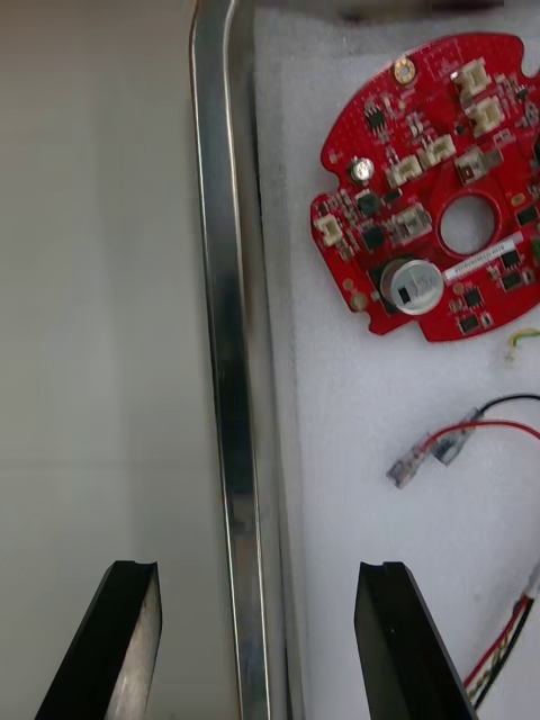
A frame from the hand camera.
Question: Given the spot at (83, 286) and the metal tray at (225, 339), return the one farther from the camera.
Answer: spot at (83, 286)

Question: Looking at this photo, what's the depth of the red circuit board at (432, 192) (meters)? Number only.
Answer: 0.14

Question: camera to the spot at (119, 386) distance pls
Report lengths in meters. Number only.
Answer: 0.17

